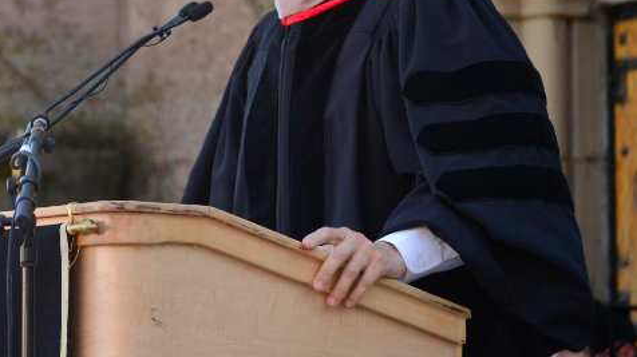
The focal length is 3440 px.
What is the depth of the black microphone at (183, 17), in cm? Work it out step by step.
Edge pixels: (154, 31), (211, 2)
True size parallel to the image plane ≈ 12.7 cm
Size in pixels = √((211 - 154)² + (31 - 2)²) = 64 px
Distance from the camera = focal length × true size / size in pixels = 3440 × 12.7 / 64 = 682.6 cm
